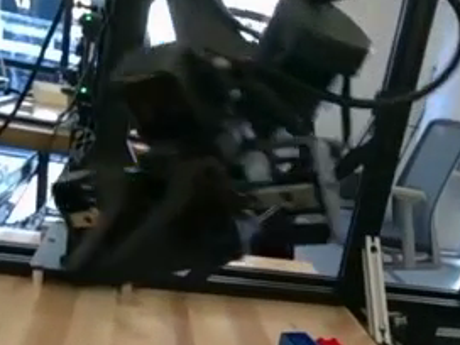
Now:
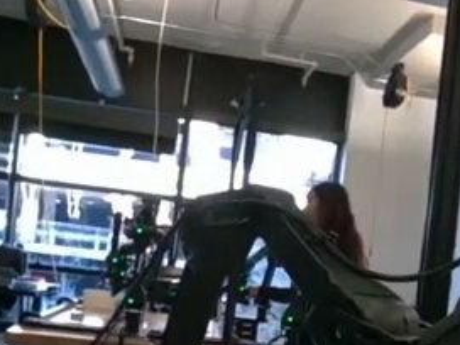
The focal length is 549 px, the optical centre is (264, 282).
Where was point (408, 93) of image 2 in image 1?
out of view
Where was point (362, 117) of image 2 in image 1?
out of view
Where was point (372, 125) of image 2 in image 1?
out of view
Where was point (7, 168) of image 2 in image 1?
out of view
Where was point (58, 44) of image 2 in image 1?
out of view
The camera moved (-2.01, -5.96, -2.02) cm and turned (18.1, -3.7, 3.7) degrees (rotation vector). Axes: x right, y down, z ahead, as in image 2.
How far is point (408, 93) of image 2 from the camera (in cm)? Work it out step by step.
Same point in image 1: out of view, so can't triangulate
Depth ≈ 490.9 cm
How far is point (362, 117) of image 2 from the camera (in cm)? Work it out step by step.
Same point in image 1: out of view, so can't triangulate
Depth ≈ 488.4 cm
